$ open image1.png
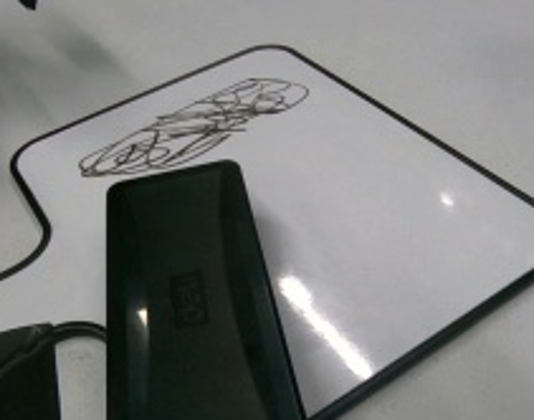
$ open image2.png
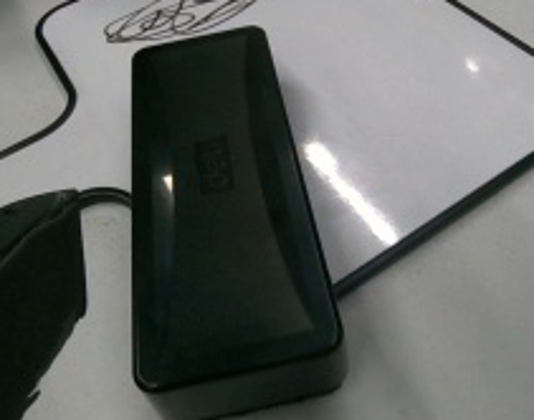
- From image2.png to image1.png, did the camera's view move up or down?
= up
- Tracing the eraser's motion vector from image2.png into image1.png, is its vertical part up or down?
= down
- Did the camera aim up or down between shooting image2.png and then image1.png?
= up
